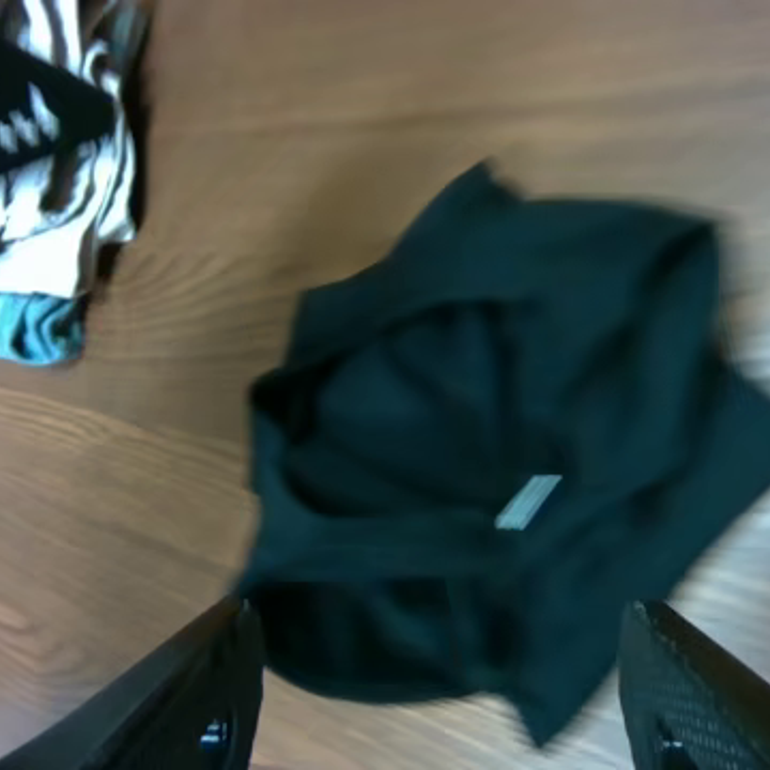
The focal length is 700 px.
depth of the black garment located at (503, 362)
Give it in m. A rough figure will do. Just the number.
0.29
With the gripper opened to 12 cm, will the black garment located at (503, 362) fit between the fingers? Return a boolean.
False
